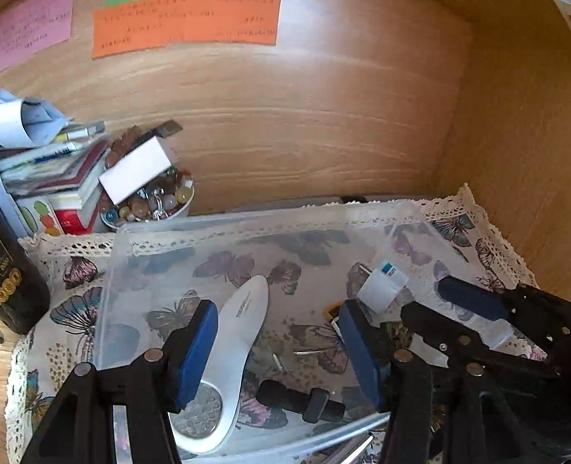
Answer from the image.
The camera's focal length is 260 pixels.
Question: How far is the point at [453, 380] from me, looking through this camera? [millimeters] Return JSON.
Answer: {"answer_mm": 63}

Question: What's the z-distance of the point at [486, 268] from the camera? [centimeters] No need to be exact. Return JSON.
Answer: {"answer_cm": 28}

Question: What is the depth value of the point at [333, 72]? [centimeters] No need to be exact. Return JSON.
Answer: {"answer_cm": 27}

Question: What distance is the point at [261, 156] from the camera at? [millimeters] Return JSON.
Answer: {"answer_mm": 317}

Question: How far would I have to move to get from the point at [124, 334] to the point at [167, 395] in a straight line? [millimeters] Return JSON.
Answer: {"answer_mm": 142}

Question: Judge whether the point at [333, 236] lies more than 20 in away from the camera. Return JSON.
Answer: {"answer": false}

